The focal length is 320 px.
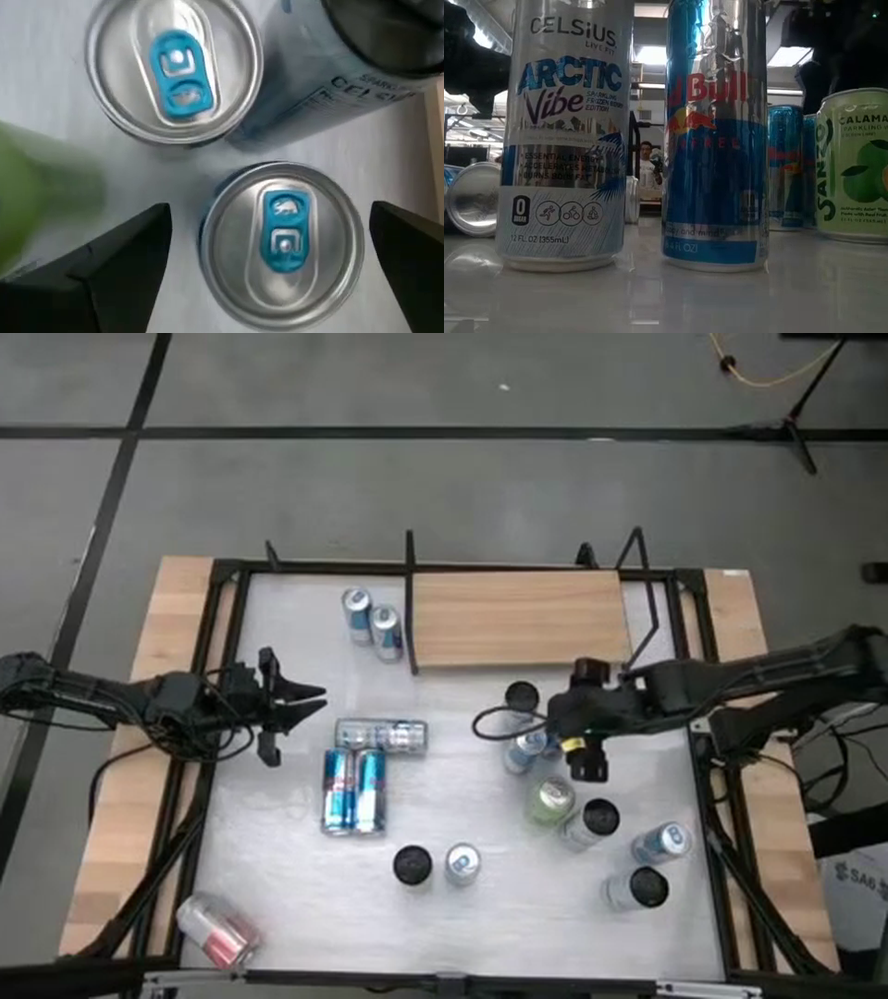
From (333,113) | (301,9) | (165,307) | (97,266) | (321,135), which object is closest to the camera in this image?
(97,266)

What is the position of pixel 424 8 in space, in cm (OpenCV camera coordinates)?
(5.6, -4.4, 8.6)

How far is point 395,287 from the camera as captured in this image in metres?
0.09

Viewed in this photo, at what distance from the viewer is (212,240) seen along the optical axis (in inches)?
4.06

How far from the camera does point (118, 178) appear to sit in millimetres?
223

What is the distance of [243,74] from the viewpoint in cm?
10.4

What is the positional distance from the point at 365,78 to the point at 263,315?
7.9 centimetres

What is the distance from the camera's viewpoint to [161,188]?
22.7 cm

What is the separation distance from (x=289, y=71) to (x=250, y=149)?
11.9 centimetres

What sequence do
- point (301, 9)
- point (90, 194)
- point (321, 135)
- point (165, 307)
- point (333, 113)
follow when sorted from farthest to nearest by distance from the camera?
point (321, 135) → point (165, 307) → point (90, 194) → point (333, 113) → point (301, 9)

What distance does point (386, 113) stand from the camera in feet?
0.83

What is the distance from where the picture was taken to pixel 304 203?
0.344 ft

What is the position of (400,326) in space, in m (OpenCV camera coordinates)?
(0.142, 0.128, 0.244)

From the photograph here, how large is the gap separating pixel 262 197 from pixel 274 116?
0.164 feet

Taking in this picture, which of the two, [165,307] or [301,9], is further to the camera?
[165,307]

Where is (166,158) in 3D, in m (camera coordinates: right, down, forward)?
(-0.039, -0.006, 0.228)

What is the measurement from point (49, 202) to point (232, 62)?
0.09m

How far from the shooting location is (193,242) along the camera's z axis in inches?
8.95

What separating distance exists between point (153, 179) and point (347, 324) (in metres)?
0.18

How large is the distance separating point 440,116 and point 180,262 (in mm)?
206

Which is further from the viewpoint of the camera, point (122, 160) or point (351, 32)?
point (122, 160)

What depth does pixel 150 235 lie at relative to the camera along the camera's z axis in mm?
87
